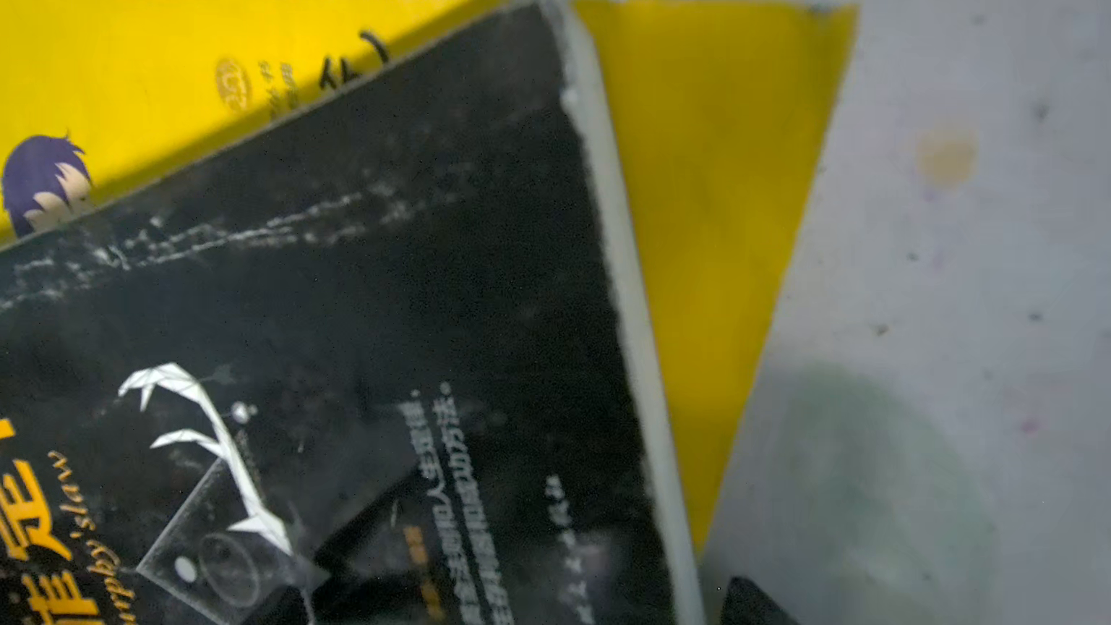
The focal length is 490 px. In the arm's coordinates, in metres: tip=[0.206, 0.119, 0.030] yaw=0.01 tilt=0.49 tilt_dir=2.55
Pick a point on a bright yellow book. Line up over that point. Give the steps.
Bright yellow book: pixel (100, 71)
Going straight down, the gripper lands at: (499, 605)
Gap right in the image ≈ -0.094 m
Gap up in the image ≈ 0.099 m
Image right, in the arm's axes = (cos(yaw), sin(yaw)) = (cos(0.01), sin(0.01)) = (1.000, 0.010)
Image up, in the arm's axes = (-sin(yaw), cos(yaw)) = (-0.010, 1.000)
Move = gap right · image right + gap up · image up = -0.094 · (1.000, 0.010) + 0.099 · (-0.010, 1.000) = (-0.095, 0.098) m
Goal = tip + move = (0.206, 0.119) + (-0.095, 0.098) = (0.111, 0.217) m
Distance to move = √((-0.095)² + 0.098²) = 0.136 m
Already lined up (within 0.02 m)? 0.136 ≥ 0.02, so no
